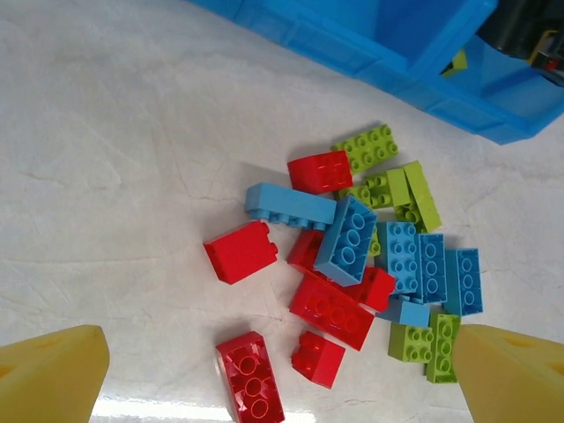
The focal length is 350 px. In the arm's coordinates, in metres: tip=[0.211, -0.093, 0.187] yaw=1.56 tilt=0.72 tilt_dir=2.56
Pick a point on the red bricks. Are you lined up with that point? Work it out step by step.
Red bricks: pixel (253, 376)
Where the gripper would land if lowered vertically: (175, 290)
Error right in the image ≈ 0.053 m
Error up in the image ≈ -0.060 m
Image right, in the arm's axes = (cos(yaw), sin(yaw)) = (cos(1.56), sin(1.56)) = (0.011, 1.000)
Image up, in the arm's axes = (-sin(yaw), cos(yaw)) = (-1.000, 0.011)
Move = error right × image right + error up × image up = 0.053 × (0.011, 1.000) + (-0.060) × (-1.000, 0.011) = (0.061, 0.052) m
Goal = tip + move = (0.211, -0.093) + (0.061, 0.052) = (0.272, -0.041) m
Length of the move = √(0.061² + 0.052²) = 0.080 m
Lined up (within 0.02 m)? 0.080 ≥ 0.02, so no
